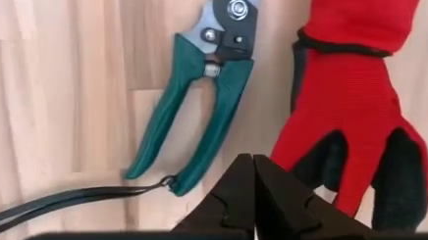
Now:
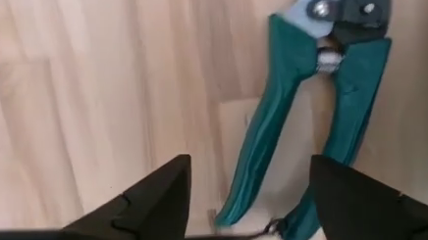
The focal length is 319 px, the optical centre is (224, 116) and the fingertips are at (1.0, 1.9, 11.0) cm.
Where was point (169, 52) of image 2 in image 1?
[100, 49]
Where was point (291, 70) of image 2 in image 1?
[186, 72]
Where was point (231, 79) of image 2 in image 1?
[145, 73]
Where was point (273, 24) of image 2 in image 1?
[177, 41]
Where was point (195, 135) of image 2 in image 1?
[115, 113]
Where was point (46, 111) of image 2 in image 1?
out of view
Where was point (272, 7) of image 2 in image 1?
[178, 27]
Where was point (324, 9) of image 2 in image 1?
[212, 35]
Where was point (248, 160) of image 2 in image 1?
[151, 133]
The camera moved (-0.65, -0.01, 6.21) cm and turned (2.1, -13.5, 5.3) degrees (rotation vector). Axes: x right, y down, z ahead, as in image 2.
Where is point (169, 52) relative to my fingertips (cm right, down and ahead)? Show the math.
Match in image 1: (100, 49)
Lens distortion: small
Corrected for the turn = (100, 49) rotated by (-2.1, 13.5, -5.3) degrees = (176, 72)
Parallax in y = 72 - 52 = 20 px
Pixels from centre = 72 - 116 = -44 px
Depth = (focal length · move down - pixels from centre · move ahead) / parallax = (319 · (-0.01) - (-44) · 6.21) / 20 = (-3.19 - (-273.24)) / 20 = 270.05 / 20 = 13.5 cm
Right of the camera = (x - centre x) · depth / focal length = (169 - 224) · 13.5 / 319 = -2.3 cm
Down from the camera = (y - centre y) · depth / focal length = (52 - 116) · 13.5 / 319 = -2.7 cm
Offset = (right, down, depth) - fingertips = (-2.3, -2.7, 13.5) - (1.0, 1.9, 11.0) = (-3.3, -4.6, 2.5) cm
Is that point where the fingertips would close? no
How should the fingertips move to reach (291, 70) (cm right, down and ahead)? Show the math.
Match in image 1: (186, 72)
Lens distortion: small
Corrected for the turn = (186, 72) rotated by (-2.1, 13.5, -5.3) degrees = (258, 84)
Parallax in x = 258 - 291 = -33 px
Pixels from centre = 258 - 224 = 34 px
Depth = (focal length · move right - pixels from centre · move ahead) / parallax = (319 · (-0.65) - 34 · 6.21) / (-33) = (-207.35 - 211.14) / (-33) = -418.49 / (-33) = 12.7 cm
Right of the camera = (x - centre x) · depth / focal length = (291 - 224) · 12.7 / 319 = 2.7 cm
Down from the camera = (y - centre y) · depth / focal length = (70 - 116) · 12.7 / 319 = -1.8 cm
Offset = (right, down, depth) - fingertips = (2.7, -1.8, 12.7) - (1.0, 1.9, 11.0) = (1.7, -3.7, 1.7) cm
Is that point where the fingertips would close? no
